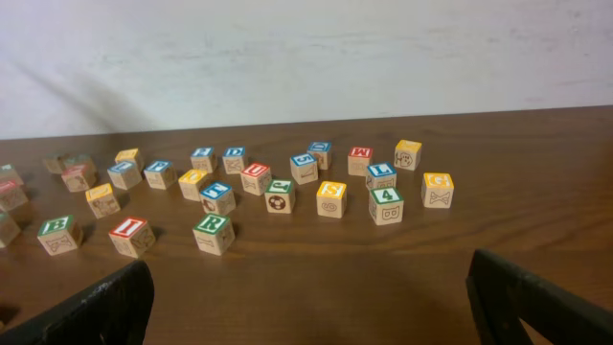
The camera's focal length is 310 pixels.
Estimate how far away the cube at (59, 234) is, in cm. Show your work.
Physical span ~ 4.0 cm
Edges: (55, 219), (64, 252)
Span in pixels = sqrt((64 - 55)**2 + (252 - 219)**2) = 34 px
Distance from the camera = focal length * physical span / span in pixels = 310 * 4.0 / 34 = 36.5 cm
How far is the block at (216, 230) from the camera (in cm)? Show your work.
Physical span ~ 4.6 cm
Edges: (199, 248), (229, 219)
Span in pixels = sqrt((229 - 199)**2 + (248 - 219)**2) = 42 px
Distance from the camera = focal length * physical span / span in pixels = 310 * 4.6 / 42 = 34.0 cm
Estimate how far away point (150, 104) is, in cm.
62.1
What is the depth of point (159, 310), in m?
0.280
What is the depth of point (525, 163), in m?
0.429
